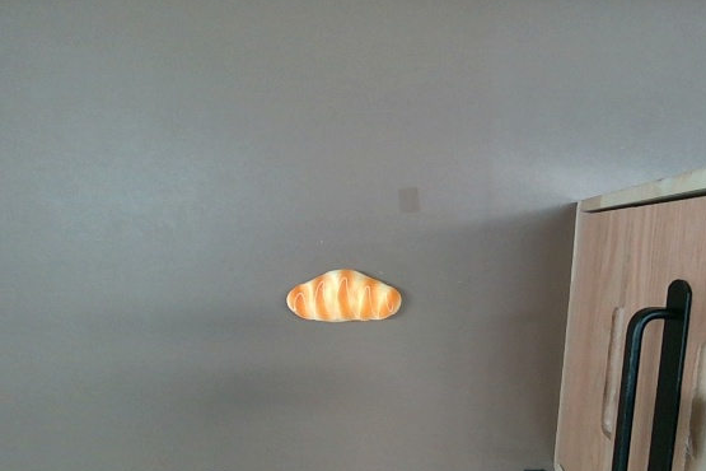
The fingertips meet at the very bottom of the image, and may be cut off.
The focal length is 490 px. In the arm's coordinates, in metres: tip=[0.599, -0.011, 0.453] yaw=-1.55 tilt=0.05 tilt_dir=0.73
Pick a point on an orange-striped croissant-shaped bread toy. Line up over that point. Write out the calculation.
Orange-striped croissant-shaped bread toy: at (340, 294)
Going straight down, the gripper lands at: (411, 293)
Gap right in the image ≈ -0.083 m
Gap up in the image ≈ 0.004 m
Image right, in the arm's axes = (cos(yaw), sin(yaw)) = (cos(-1.55), sin(-1.55)) = (0.021, -1.000)
Image up, in the arm's axes = (-sin(yaw), cos(yaw)) = (1.000, 0.021)
Move = gap right × image right + gap up × image up = -0.083 × (0.021, -1.000) + 0.004 × (1.000, 0.021) = (0.002, 0.083) m
Target = tip + move = (0.599, -0.011) + (0.002, 0.083) = (0.601, 0.072) m
Length of the move = √(0.002² + 0.083²) = 0.083 m
Already lined up (within 0.02 m)? 0.083 ≥ 0.02, so no
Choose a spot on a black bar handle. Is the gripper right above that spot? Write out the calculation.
Black bar handle: at (674, 313)
Going straight down, the gripper lands at: (411, 293)
Gap right in the image ≈ 0.192 m
Gap up in the image ≈ 0.016 m (measured in the arm's xy plane; from this camera angle, the point appears below the landing spot)
Image right, in the arm's axes = (cos(yaw), sin(yaw)) = (cos(-1.55), sin(-1.55)) = (0.021, -1.000)
Image up, in the arm's axes = (-sin(yaw), cos(yaw)) = (1.000, 0.021)
Move = gap right × image right + gap up × image up = 0.192 × (0.021, -1.000) + 0.016 × (1.000, 0.021) = (0.020, -0.192) m
Target = tip + move = (0.599, -0.011) + (0.020, -0.192) = (0.619, -0.203) m
Length of the move = √(0.020² + (-0.192)²) = 0.193 m
Lined up (within 0.02 m)? 0.193 ≥ 0.02, so no
